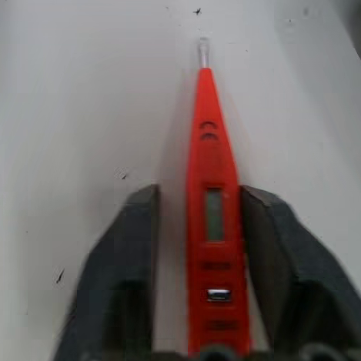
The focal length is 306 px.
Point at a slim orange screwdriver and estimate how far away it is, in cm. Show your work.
Pixel: (210, 203)
Edges: (186, 197), (239, 196)
Size in the image = √((239 - 186)² + (197 - 196)²) = 53 px
True size ≈ 1.7 cm
Distance from the camera = focal length × true size / size in the image = 306 × 1.7 / 53 = 9.8 cm
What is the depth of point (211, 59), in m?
0.112
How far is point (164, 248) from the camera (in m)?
0.095
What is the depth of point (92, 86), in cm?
11.1
